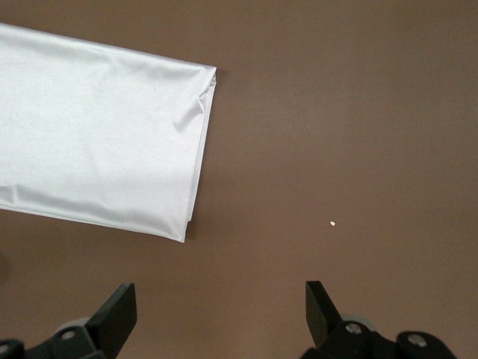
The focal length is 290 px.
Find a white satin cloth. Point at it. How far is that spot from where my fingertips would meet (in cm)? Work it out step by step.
Where the fingertips would meet: at (221, 286), depth ≈ 16.4 cm
White satin cloth: at (103, 123), depth ≈ 56.2 cm
Forward = object depth - fingertip depth = 56.2 - 16.4 = 39.8 cm
Right of the fingertips ≈ -25.8 cm
Down from the fingertips ≈ -17.2 cm
Distance = √(forward² + right² + down²) = √(39.8² + (-25.8)² + (-17.2)²) = 50.5 cm
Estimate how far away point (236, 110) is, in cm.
56.7
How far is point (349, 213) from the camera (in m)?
0.593
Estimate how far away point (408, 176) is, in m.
0.587
